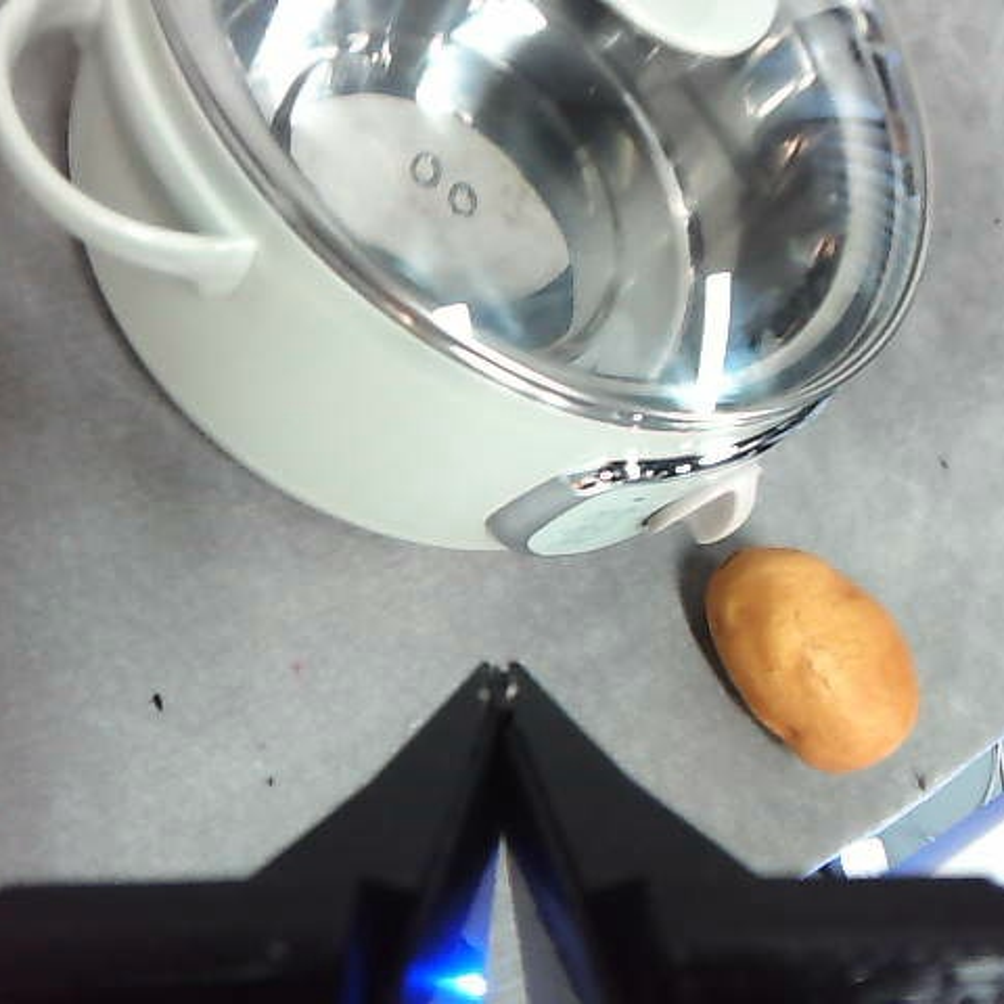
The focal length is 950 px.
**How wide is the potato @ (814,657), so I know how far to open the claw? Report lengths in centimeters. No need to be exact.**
Probably around 6 cm.

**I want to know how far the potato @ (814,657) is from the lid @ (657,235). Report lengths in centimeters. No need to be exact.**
Around 18 cm, point to point.

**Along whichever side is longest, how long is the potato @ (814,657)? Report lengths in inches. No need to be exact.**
4 in or so.

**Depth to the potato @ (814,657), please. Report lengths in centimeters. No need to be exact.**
The potato @ (814,657) sits about 36 cm away.

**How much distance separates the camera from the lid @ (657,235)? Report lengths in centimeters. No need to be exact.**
Around 38 cm.

